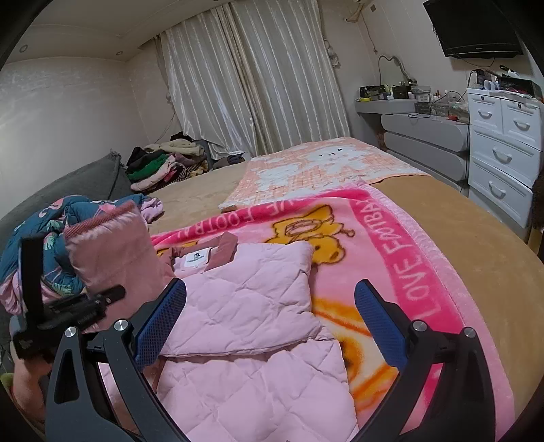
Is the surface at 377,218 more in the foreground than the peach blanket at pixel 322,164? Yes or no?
Yes.
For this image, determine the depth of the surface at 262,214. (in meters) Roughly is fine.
0.60 m.
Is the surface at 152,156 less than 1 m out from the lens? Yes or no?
No.
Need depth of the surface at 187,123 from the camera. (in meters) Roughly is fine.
2.36 m.
